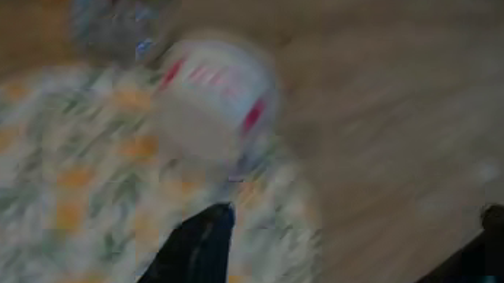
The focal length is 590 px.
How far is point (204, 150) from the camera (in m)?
0.309
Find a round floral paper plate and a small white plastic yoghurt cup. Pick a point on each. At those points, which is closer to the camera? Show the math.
Round floral paper plate: at (31, 204), depth: about 24.9 cm
Small white plastic yoghurt cup: at (209, 95), depth: about 28.2 cm
Compare the depths: 24.9 < 28.2
Closer: round floral paper plate
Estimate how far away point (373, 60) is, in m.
0.496
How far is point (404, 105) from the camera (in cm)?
46.3
